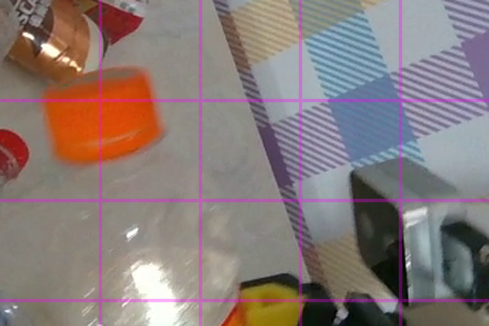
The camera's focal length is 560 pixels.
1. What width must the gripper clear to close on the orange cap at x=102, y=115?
3.0cm
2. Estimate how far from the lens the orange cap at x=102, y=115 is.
14.4cm
